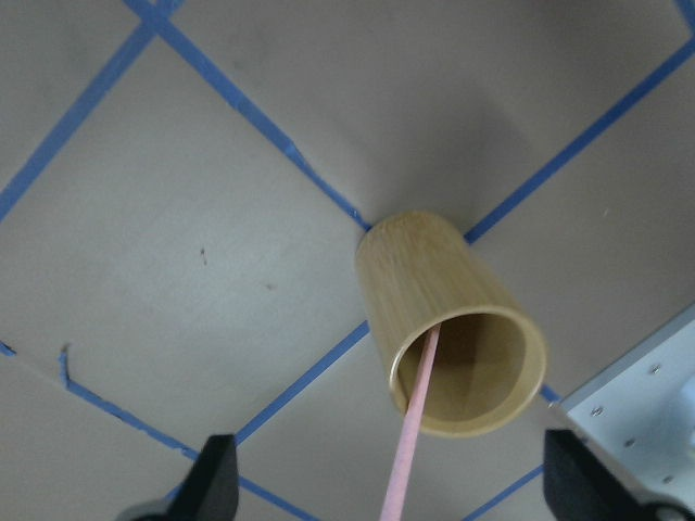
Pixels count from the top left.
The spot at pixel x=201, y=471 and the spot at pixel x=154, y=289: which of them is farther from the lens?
the spot at pixel x=154, y=289
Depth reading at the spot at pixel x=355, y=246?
35.5 cm
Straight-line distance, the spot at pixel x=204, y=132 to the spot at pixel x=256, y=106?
3.6 cm
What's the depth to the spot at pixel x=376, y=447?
44.4 cm
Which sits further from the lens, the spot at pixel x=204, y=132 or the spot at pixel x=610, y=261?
the spot at pixel x=610, y=261
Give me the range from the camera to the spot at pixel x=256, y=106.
30.5 cm
